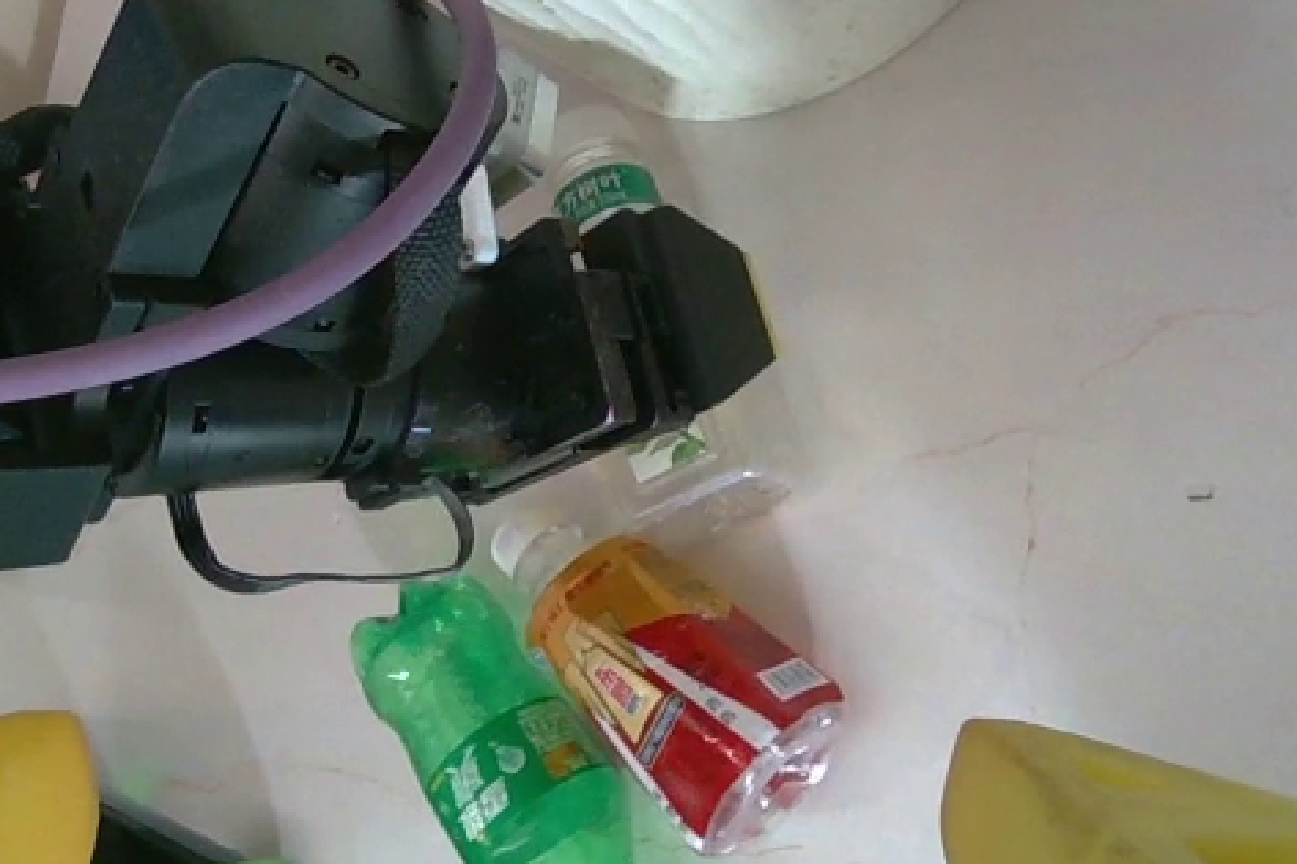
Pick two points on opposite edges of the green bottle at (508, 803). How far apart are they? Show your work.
Actual size ≈ 5.7 cm
Endpoints: (449, 839), (596, 752)
Size in pixels = √((596 - 449)² + (839 - 752)²) = 171 px
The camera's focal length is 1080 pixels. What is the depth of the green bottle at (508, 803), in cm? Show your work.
Distance from the camera = focal length · actual size / size in pixels = 1080 · 5.7 / 171 = 36.0 cm
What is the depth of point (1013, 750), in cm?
8.3
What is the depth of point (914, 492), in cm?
34.8
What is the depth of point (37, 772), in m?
0.084
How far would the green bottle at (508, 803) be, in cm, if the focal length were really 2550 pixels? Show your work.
Distance from the camera = focal length · actual size / size in pixels = 2550 · 5.7 / 171 = 85.0 cm
